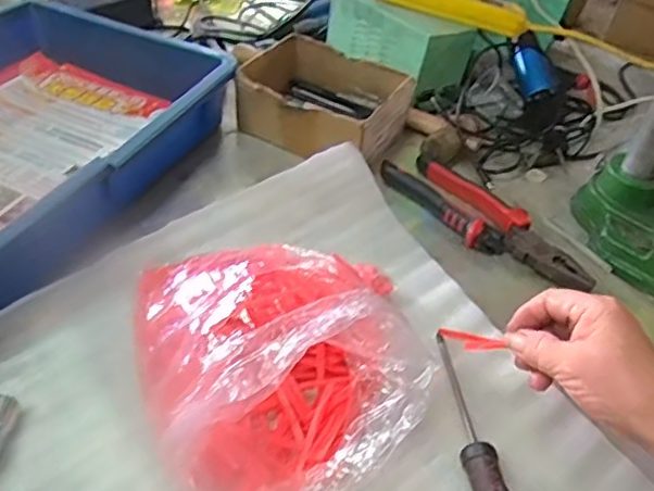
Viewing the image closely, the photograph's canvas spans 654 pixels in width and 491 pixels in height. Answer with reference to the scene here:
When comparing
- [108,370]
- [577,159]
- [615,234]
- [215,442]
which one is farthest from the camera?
[577,159]

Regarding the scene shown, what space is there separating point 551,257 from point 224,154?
355 millimetres

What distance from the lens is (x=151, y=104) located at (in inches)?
27.96

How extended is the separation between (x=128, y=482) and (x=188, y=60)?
1.492 ft

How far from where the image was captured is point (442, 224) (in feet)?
1.962

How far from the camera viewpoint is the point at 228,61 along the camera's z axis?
657mm

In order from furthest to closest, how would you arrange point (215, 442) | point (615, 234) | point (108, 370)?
point (615, 234), point (108, 370), point (215, 442)

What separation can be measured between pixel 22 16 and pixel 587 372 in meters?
0.684

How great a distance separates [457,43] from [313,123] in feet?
0.748

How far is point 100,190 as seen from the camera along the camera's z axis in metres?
0.527

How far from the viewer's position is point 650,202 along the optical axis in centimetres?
59.7

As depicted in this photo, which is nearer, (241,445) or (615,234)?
(241,445)

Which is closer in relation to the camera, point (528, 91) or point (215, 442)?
point (215, 442)

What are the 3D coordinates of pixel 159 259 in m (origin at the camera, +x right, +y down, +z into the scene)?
(-0.148, 0.012, 0.551)

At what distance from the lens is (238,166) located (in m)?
0.670

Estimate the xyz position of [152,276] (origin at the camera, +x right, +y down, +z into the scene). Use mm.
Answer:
(-134, 24, 481)

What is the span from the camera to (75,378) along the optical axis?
0.442 meters

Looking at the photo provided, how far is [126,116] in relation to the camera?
2.276 feet

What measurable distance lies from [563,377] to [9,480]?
342 millimetres

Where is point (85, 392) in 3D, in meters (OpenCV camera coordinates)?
(-0.168, 0.102, 0.434)

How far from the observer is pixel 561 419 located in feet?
1.436

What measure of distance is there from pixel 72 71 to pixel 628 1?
2.686 feet

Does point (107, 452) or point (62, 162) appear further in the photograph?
point (62, 162)
